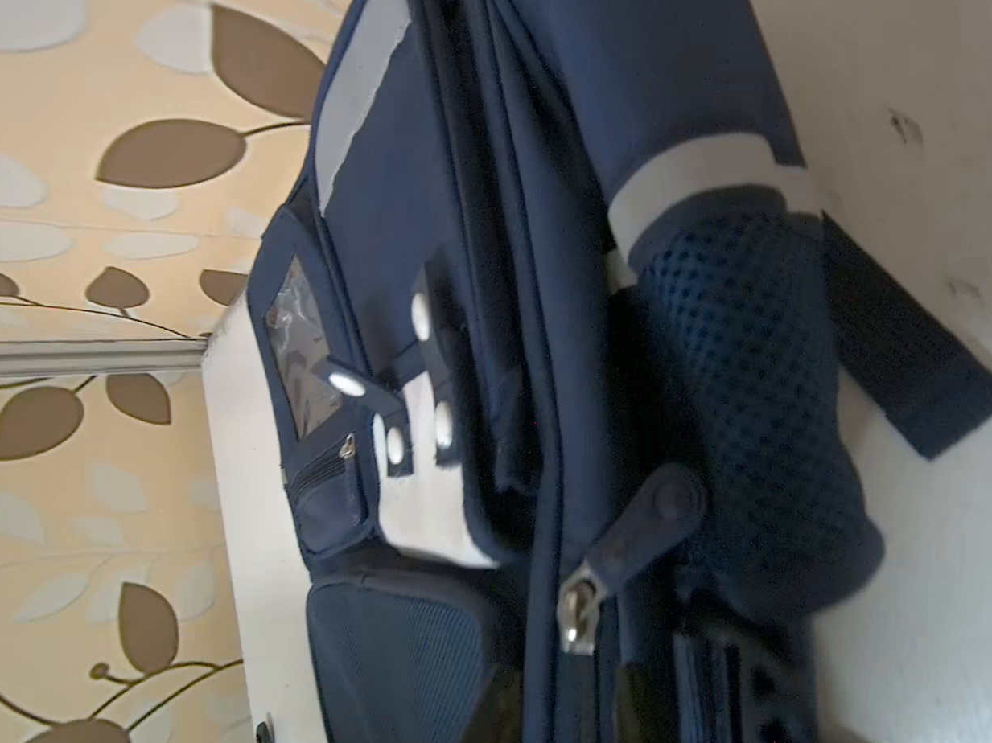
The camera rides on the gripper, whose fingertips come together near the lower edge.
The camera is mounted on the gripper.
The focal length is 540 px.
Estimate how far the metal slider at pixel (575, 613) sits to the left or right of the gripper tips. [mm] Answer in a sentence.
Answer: It's 4 mm right.
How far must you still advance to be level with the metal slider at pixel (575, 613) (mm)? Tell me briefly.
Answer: Something like 20 mm.
